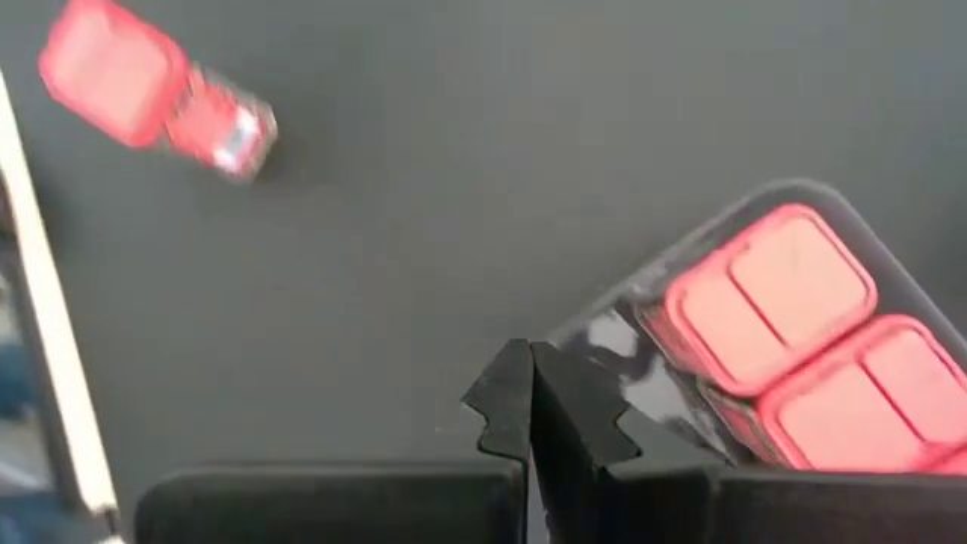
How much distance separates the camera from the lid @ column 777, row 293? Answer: 7.0 inches.
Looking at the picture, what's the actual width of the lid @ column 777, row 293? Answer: 2.6 inches.
